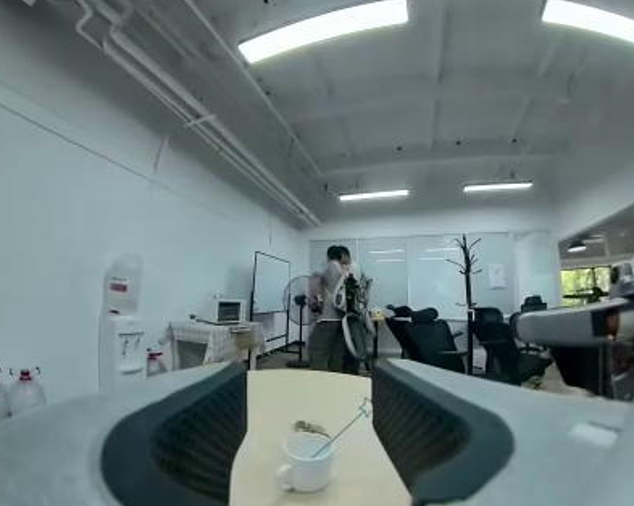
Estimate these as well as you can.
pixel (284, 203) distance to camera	169 in.
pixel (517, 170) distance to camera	161 in.
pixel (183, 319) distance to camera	96 in.
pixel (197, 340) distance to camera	84 in.
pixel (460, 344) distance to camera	134 in.
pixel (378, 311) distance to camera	174 in.
